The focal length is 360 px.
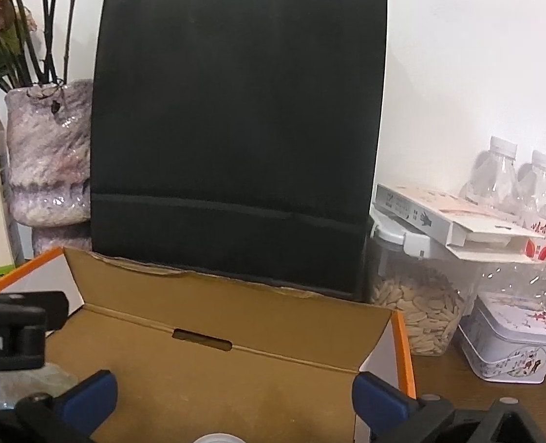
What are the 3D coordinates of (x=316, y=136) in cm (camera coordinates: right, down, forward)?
(3.4, -6.6, 27.2)

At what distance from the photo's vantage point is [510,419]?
68 millimetres

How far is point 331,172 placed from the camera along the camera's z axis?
0.909ft

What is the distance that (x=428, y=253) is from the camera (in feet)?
0.909

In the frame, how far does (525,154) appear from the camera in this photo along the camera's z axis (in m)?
0.353

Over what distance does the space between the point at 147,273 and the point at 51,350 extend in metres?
0.118

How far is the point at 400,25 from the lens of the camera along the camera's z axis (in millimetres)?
339

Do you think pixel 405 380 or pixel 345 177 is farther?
pixel 345 177

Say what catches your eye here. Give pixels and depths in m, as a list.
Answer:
- tin (513, 347): 0.275 m
- seed jar (420, 308): 0.307 m
- box (235, 323): 0.300 m

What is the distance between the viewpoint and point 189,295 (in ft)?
0.997

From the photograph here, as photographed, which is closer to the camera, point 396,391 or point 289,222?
point 396,391

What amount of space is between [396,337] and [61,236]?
0.330 metres

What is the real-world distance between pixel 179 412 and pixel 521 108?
0.472m

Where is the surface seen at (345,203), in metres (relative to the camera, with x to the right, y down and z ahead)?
(0.057, -0.015, 0.281)

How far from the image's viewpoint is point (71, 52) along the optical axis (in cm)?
38.3

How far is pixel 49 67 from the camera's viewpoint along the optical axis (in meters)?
0.270

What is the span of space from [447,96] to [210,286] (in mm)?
321

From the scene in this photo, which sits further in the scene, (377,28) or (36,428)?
(377,28)
